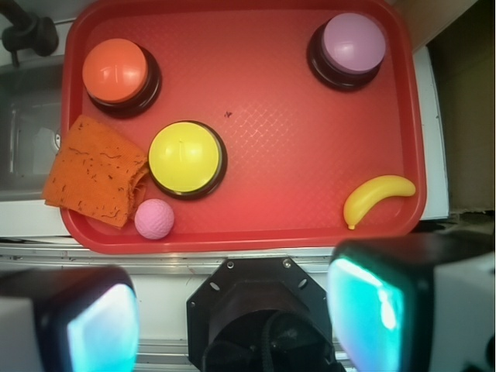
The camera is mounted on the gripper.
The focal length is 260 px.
how wide is the small pink dimpled ball at (x=155, y=218), more than 8 cm? True or false?
Answer: False.
Tell me how far into the scene the orange cloth at (x=94, y=171) sits, measured from the camera.
Answer: Approx. 25.3 cm.
Could you tell me how far apart the pink button at (x=349, y=49) and the small yellow banana at (x=377, y=197) really are?
Answer: Approx. 15.8 cm.
Looking at the picture, what's the actual width of the yellow-topped button at (x=187, y=158)?
Answer: Approx. 7.9 cm.
